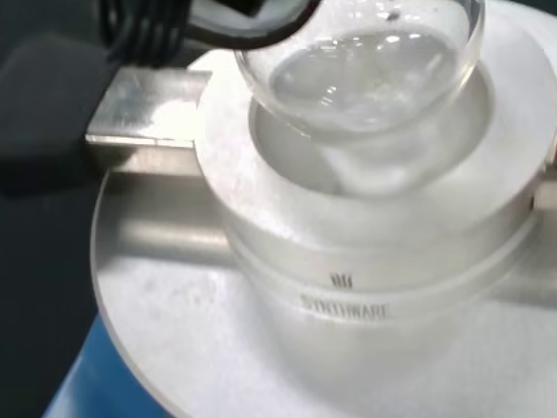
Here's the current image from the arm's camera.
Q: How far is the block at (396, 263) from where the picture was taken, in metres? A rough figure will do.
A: 0.16 m
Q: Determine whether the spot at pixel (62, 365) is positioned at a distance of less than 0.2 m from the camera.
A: No
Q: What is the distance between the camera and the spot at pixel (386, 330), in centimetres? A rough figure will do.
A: 18 cm
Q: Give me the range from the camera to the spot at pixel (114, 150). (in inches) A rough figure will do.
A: 8 in
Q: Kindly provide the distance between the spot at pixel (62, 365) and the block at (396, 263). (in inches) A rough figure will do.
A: 6 in
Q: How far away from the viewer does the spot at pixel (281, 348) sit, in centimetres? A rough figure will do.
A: 18 cm
